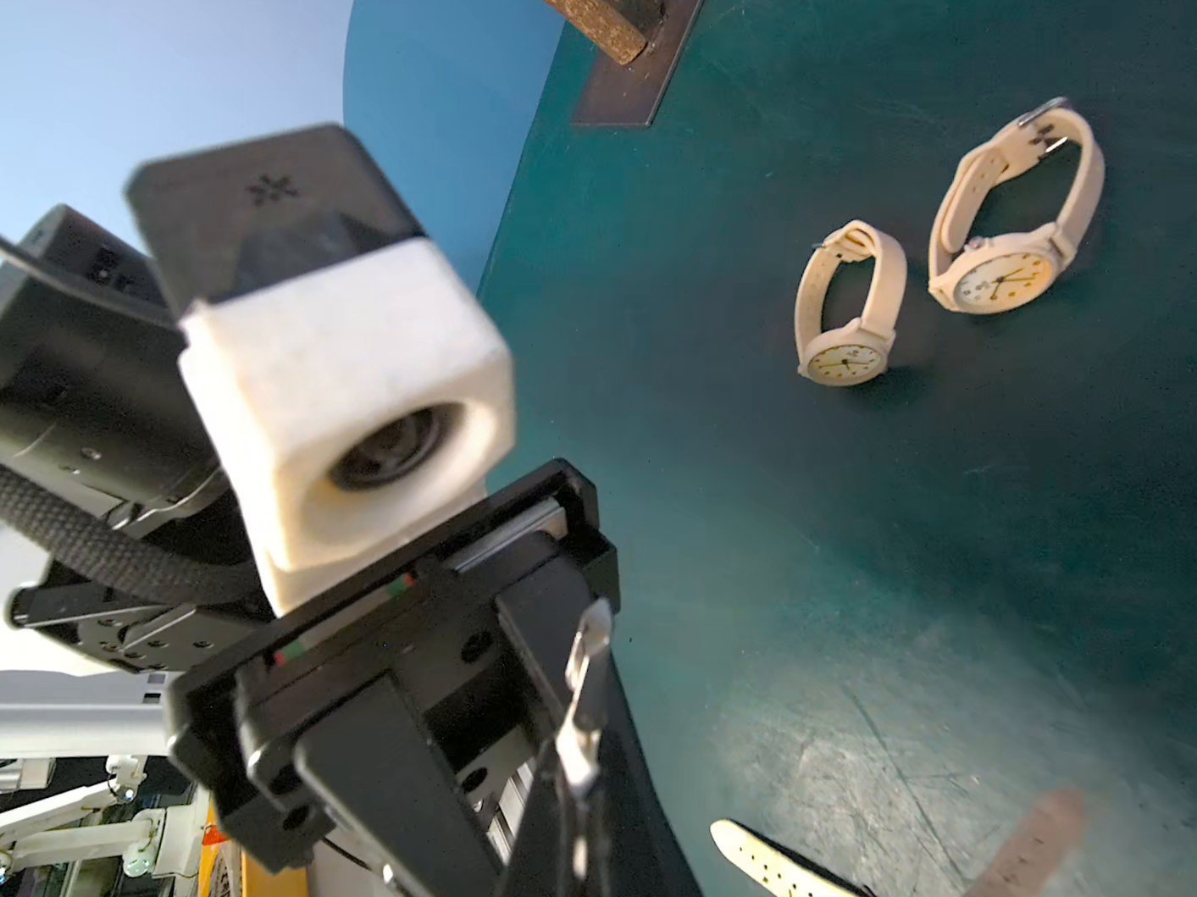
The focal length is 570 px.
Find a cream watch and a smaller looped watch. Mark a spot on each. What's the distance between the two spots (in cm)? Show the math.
Cream watch: at (989, 275), depth ≈ 20.2 cm
Smaller looped watch: at (843, 356), depth ≈ 23.9 cm
Gap in the image plane ≈ 4.0 cm
Depth gap = 23.9 − 20.2 = 3.7 cm
Distance = √(gap in the image plane² + depth gap²) = √(4.0² + 3.7²) = 5.4 cm
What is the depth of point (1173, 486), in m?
0.168
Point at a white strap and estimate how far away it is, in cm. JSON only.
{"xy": [1046, 127], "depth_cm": 20.9}
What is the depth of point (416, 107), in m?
0.616
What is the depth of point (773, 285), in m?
0.310
